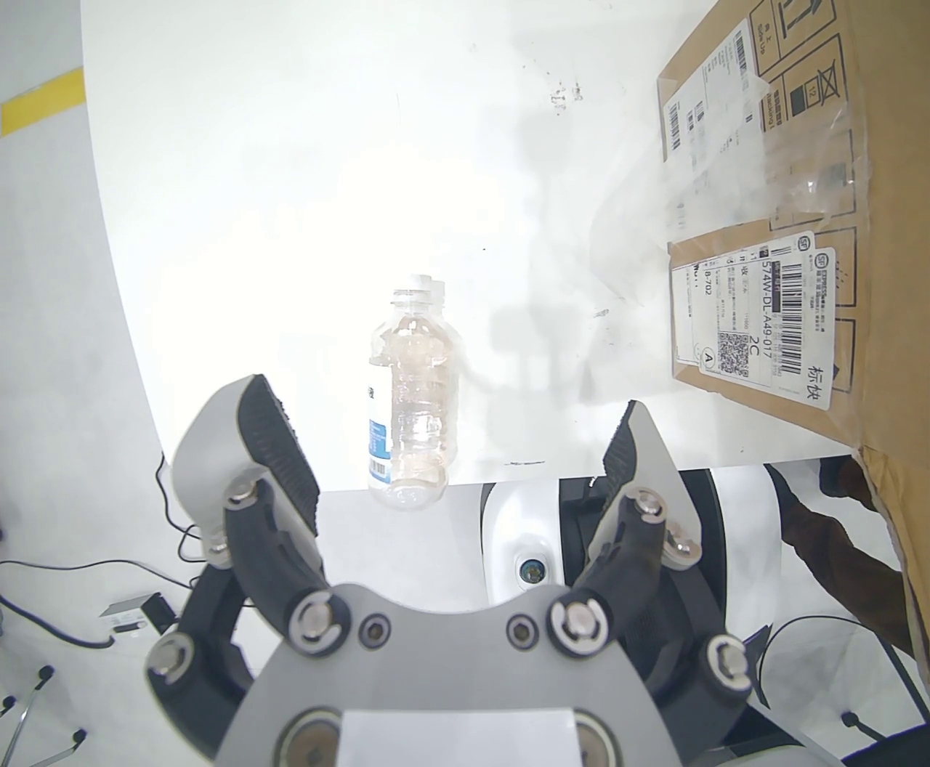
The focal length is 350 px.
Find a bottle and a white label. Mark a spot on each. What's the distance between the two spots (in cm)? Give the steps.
Bottle: at (411, 384), depth: about 26.8 cm
White label: at (763, 304), depth: about 18.6 cm
Gap across the image: about 21.1 cm
Depth gap = 26.8 - 18.6 = 8.2 cm
Straight-line distance = sqrt(gap across the image^2 + depth gap^2) = sqrt(21.1^2 + 8.2^2) = 22.6 cm
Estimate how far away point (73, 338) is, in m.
1.011
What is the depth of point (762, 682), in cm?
108.4
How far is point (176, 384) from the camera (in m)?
0.331
